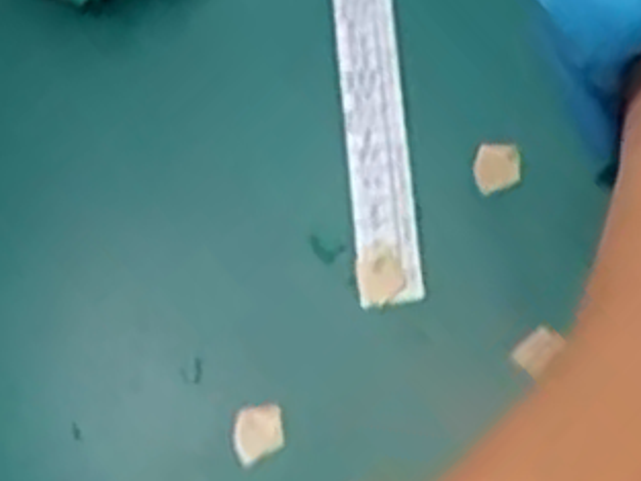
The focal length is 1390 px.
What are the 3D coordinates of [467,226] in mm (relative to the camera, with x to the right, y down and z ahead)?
(46, -4, 432)

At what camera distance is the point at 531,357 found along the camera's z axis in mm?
412

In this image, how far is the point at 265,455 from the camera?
1.326ft

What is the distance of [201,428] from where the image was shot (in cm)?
41.5

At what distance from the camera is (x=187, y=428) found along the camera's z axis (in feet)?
1.37

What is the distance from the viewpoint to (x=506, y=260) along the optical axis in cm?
42.5

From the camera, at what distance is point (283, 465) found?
40.2cm

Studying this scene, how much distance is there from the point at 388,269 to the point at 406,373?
36 millimetres

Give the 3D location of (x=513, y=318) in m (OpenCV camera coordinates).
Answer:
(0.058, 0.024, 0.416)

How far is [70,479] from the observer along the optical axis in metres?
0.42

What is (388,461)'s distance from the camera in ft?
1.31

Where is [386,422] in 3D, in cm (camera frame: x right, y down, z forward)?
(1.9, 5.3, 40.4)

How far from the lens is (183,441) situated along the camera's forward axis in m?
0.42
